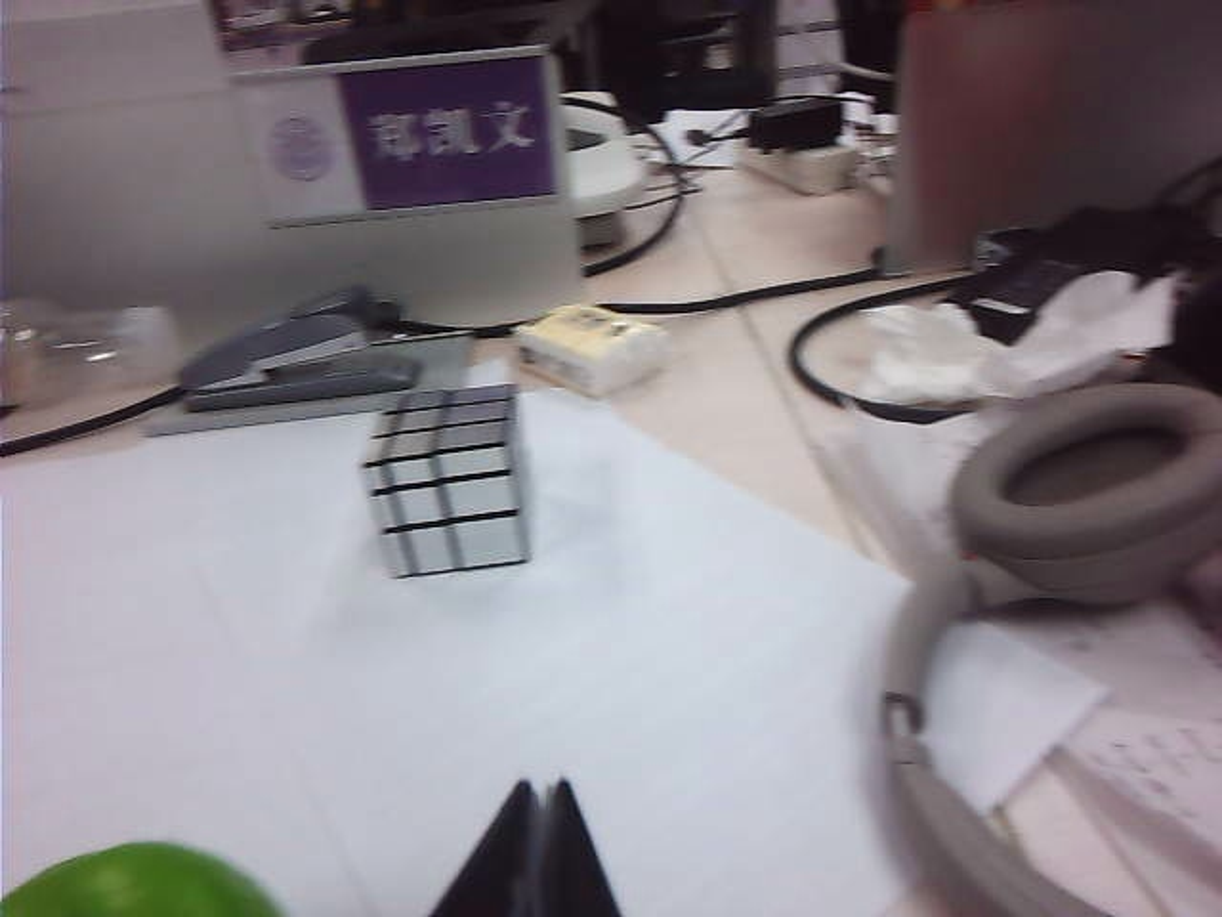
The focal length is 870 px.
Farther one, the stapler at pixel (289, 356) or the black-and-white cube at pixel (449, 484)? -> stapler
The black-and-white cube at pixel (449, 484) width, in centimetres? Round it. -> 6
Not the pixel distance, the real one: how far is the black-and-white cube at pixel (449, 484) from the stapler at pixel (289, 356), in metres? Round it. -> 0.22
